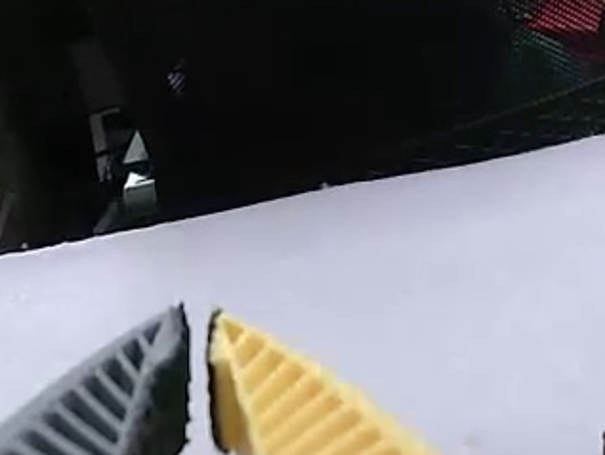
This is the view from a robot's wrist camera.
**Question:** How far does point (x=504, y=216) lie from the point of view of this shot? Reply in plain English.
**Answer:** That's 404 millimeters.

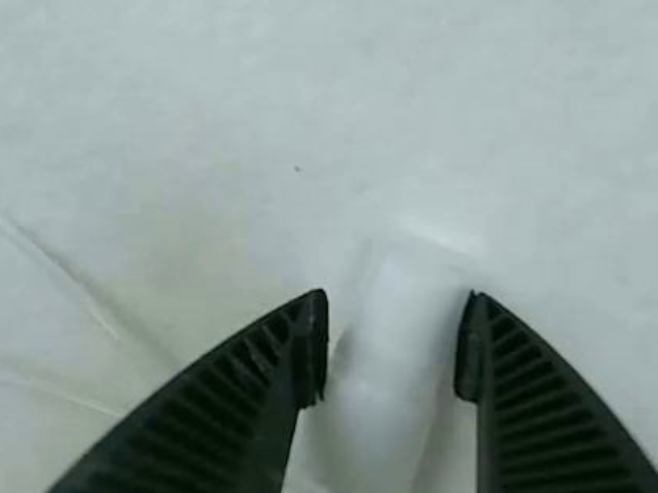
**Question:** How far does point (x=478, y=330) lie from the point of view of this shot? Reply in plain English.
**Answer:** That's 120 millimeters.

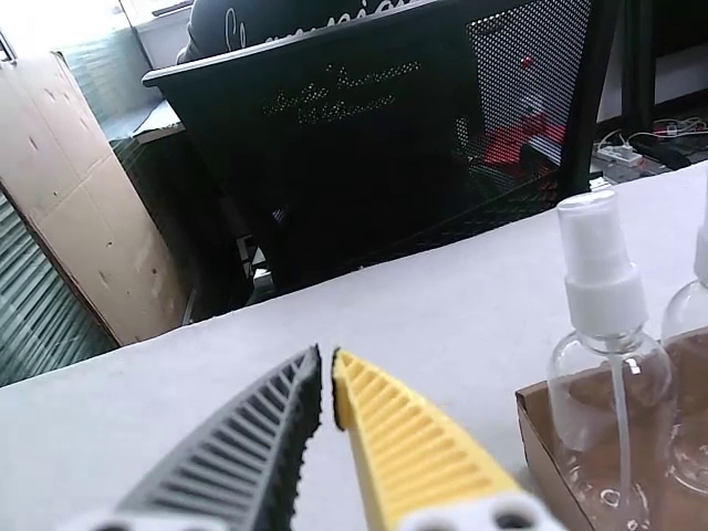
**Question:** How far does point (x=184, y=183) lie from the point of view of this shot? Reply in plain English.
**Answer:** That's 1423 millimeters.

